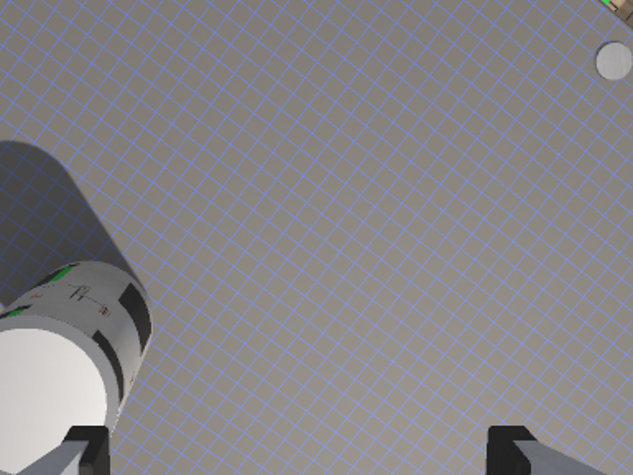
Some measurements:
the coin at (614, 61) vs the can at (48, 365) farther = The coin
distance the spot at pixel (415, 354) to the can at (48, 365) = 21 cm
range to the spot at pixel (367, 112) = 40 cm
